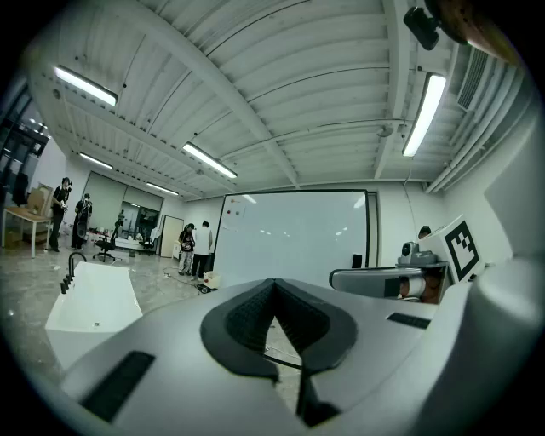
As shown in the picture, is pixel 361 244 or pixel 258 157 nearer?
pixel 361 244

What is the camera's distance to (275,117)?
1552 mm

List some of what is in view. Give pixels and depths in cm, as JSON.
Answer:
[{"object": "whiteboard", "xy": [294, 234], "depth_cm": 90.9}]

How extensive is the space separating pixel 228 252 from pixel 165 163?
11.897 ft

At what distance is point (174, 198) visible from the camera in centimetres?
501.9

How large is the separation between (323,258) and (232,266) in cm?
73.2

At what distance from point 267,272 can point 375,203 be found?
9.408 ft

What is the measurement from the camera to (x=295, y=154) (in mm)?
2313

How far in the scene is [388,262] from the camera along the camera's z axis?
199.9cm

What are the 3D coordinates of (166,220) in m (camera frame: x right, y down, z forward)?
(-4.737, 0.127, 4.785)

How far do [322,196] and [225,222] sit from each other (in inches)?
34.60

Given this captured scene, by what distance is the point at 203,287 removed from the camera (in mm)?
2641

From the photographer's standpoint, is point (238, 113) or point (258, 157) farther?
point (258, 157)

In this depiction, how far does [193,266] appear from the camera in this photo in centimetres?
319.6

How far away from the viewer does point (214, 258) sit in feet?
3.726

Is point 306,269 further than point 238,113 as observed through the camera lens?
No

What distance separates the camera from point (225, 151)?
93.20 inches

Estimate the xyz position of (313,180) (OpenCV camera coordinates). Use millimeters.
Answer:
(968, -877, 2879)
